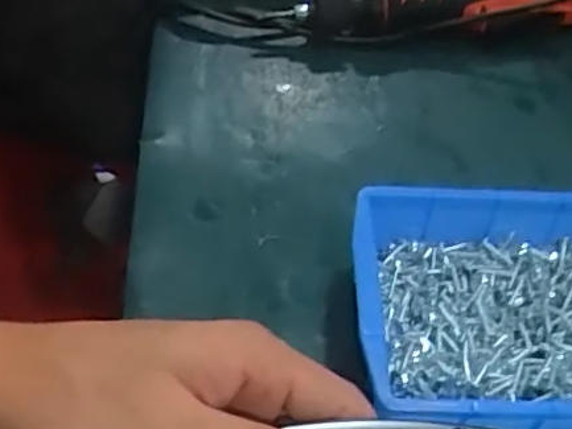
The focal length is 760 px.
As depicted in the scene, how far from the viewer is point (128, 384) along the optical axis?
251 millimetres

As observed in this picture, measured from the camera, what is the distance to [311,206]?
47.2cm

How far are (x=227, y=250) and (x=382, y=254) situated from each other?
9.4 cm

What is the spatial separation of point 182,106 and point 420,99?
0.582ft

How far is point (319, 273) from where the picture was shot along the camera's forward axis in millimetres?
445

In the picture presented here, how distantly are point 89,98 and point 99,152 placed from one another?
9.6cm

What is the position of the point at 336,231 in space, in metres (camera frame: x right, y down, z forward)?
(0.030, 0.010, 0.457)

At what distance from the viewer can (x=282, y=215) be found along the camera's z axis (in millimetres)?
471

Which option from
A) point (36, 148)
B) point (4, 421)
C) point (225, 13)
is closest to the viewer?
point (4, 421)

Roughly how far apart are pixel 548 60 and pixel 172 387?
0.461 m

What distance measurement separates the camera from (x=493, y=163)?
0.560 meters

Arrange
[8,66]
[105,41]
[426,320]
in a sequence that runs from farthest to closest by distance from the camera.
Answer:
[8,66] > [105,41] > [426,320]

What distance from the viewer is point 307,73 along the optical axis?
562 mm

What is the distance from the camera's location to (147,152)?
1.629 feet

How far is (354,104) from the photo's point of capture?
1.790ft

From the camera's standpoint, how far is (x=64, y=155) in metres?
0.868

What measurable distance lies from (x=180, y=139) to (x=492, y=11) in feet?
0.860

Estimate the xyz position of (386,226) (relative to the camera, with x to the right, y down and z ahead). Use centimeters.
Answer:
(5.5, 0.7, 42.0)

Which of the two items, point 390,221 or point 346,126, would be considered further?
point 346,126

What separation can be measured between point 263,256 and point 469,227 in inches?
4.78

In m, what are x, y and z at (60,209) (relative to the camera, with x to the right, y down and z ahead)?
(-0.283, -0.007, 0.943)

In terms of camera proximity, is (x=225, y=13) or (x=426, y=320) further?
(x=225, y=13)
